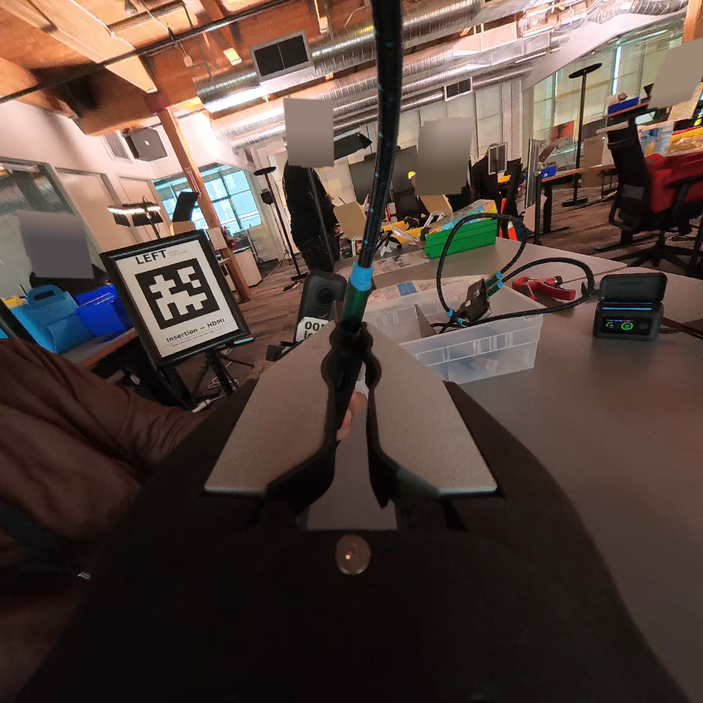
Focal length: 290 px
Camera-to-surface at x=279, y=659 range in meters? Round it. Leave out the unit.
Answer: 0.04
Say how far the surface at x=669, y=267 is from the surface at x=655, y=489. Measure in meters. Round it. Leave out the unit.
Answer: 2.87
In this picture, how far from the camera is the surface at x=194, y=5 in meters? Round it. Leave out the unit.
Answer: 2.85
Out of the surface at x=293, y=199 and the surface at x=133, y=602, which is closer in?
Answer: surface at x=133, y=602
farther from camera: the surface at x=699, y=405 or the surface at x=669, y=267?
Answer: surface at x=669, y=267
